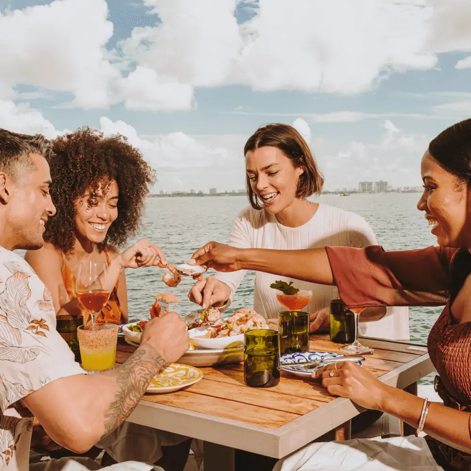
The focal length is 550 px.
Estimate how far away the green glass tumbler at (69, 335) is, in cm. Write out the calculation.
Opposite edges: (76, 315), (76, 361)
Real size ≈ 17.7 cm
Size in the image = 361 - 315 = 46 px
Distance from the camera = focal length * real size / size in the image = 550 * 17.7 / 46 = 211.6 cm
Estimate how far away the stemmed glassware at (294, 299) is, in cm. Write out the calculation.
Opposite edges: (276, 297), (312, 295)
Real size ≈ 14.7 cm
Size in the image = sqrt((312 - 276)^2 + (297 - 295)^2) = 36 px
Distance from the camera = focal length * real size / size in the image = 550 * 14.7 / 36 = 224.6 cm
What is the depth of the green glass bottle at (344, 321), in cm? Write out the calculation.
Opposite edges: (341, 299), (341, 343)
Real size ≈ 18.3 cm
Size in the image = 343 - 299 = 44 px
Distance from the camera = focal length * real size / size in the image = 550 * 18.3 / 44 = 228.8 cm
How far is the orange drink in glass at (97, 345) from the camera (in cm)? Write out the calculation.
Opposite edges: (97, 324), (97, 371)
Real size ≈ 15.7 cm
Size in the image = 371 - 324 = 47 px
Distance from the camera = focal length * real size / size in the image = 550 * 15.7 / 47 = 183.7 cm
